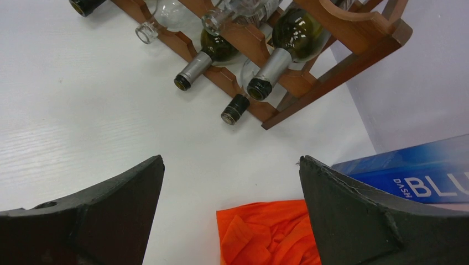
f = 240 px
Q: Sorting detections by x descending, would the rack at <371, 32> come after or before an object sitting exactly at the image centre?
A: Before.
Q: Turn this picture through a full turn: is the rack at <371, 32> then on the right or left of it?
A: Right.
